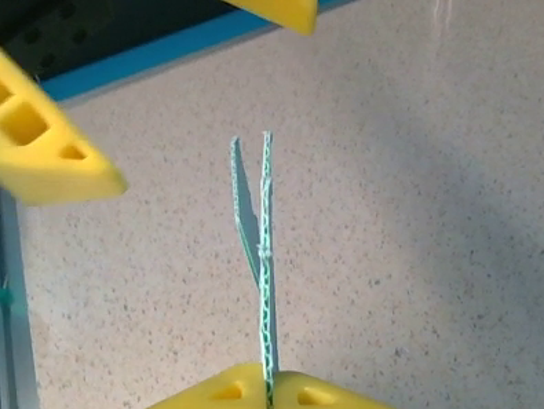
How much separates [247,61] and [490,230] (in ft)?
1.205

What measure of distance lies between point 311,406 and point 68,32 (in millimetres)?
179

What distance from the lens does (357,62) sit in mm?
649

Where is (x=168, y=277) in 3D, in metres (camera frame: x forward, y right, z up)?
(0.495, -0.095, -0.067)

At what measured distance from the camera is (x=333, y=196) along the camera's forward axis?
1.728 ft

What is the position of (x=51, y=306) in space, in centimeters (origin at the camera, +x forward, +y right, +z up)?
(49.3, -20.2, -9.4)

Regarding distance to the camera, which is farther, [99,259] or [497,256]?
[99,259]

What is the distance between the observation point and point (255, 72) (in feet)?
2.185

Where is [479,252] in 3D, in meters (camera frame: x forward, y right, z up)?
(0.466, 0.179, -0.041)

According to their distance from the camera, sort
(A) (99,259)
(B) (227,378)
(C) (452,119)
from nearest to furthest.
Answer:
(B) (227,378) → (A) (99,259) → (C) (452,119)

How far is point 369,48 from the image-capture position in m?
0.663

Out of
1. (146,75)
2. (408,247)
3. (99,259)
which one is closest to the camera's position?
(408,247)

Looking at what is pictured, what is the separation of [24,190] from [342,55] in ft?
1.843

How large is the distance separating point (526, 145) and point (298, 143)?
229 mm

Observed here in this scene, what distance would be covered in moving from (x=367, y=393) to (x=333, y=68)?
1.279ft

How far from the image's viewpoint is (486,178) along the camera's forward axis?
51.3 cm

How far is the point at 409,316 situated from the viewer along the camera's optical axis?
44.0 centimetres

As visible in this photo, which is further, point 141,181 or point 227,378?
point 141,181

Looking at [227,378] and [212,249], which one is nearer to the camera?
[227,378]

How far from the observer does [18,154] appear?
0.142 metres

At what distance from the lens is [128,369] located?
444 mm

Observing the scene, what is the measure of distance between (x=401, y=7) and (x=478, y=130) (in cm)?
24.3

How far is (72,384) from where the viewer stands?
1.451 ft
